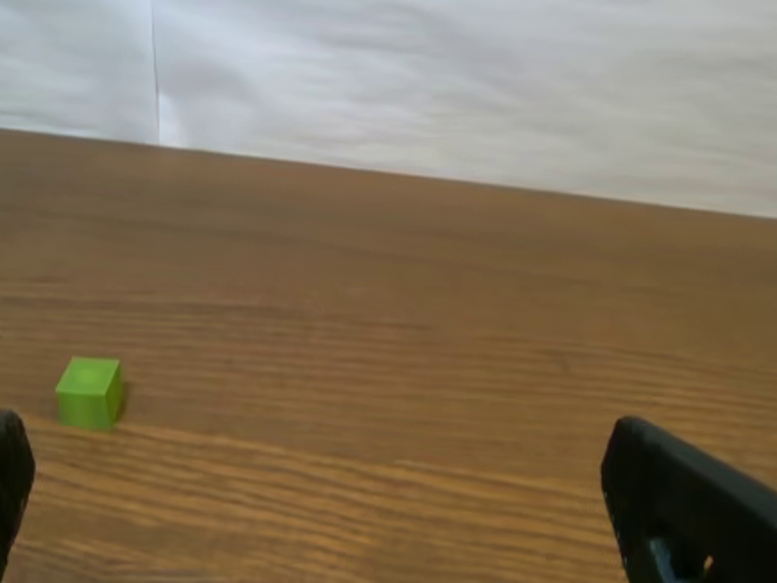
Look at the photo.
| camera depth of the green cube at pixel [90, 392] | 306 millimetres |
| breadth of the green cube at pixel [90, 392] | 31 millimetres |
